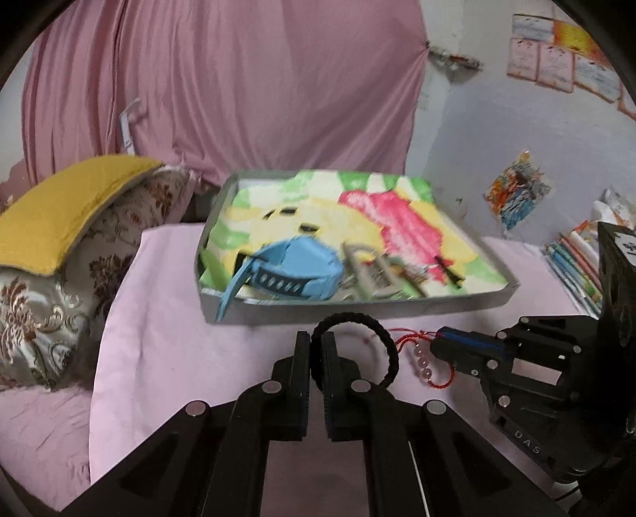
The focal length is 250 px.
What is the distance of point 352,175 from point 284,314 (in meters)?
0.280

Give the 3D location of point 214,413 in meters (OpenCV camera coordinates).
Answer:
(-0.033, 0.045, 0.067)

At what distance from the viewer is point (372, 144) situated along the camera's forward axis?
118.0 cm

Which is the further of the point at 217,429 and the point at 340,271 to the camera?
the point at 340,271

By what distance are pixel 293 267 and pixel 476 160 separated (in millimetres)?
1335

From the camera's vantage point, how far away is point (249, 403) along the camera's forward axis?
0.068 meters

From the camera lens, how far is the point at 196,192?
1.060m

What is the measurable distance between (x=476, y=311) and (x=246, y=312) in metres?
0.241

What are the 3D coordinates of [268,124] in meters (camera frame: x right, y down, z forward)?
(-0.224, -0.748, 1.015)

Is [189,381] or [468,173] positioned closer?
[189,381]

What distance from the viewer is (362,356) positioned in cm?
17.2

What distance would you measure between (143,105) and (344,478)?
1.466 m

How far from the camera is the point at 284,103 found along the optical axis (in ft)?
3.112

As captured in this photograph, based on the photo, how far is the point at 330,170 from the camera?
1.257 metres

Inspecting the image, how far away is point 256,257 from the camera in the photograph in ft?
0.525

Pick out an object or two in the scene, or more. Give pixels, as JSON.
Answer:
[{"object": "grey tray", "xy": [357, 308]}, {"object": "blue watch", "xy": [295, 272]}, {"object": "black braided ring", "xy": [372, 338]}]

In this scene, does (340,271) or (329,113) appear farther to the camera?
(329,113)

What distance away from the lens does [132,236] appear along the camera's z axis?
454mm
